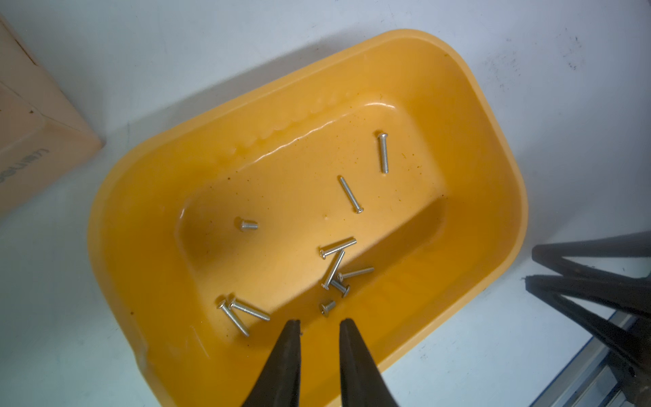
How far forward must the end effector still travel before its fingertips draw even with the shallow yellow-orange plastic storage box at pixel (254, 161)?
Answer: About 11.7 centimetres, forward only.
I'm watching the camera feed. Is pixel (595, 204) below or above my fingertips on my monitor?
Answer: Pixel (595, 204) appears above the fingertips in the photo.
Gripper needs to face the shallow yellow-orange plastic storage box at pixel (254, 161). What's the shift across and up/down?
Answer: Go 5.5 centimetres to the left and 3.1 centimetres up.
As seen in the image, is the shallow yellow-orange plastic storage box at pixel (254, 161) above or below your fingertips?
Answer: In the image, the shallow yellow-orange plastic storage box at pixel (254, 161) is above the fingertips.
